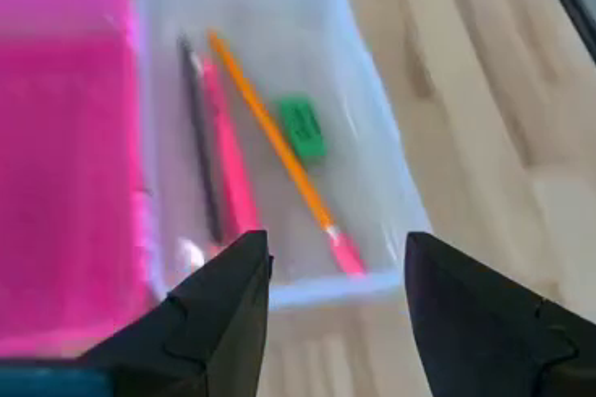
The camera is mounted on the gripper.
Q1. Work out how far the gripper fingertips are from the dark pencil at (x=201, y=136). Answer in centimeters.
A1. about 20.8cm

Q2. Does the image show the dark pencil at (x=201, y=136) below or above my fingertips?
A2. above

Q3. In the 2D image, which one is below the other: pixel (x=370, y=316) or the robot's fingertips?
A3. pixel (x=370, y=316)

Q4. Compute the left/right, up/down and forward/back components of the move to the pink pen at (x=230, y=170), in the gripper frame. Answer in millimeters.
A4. 48mm to the left; 44mm down; 171mm forward

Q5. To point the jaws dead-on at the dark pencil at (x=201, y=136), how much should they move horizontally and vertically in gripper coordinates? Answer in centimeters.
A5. 6.7cm to the left; 3.2cm down

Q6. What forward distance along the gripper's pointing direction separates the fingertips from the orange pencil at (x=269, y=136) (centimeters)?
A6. about 19.5cm

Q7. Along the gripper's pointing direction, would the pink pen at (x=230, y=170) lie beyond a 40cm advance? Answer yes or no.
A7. no

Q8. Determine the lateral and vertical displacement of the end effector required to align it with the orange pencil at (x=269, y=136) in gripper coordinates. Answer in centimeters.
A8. 2.8cm to the left; 3.2cm down

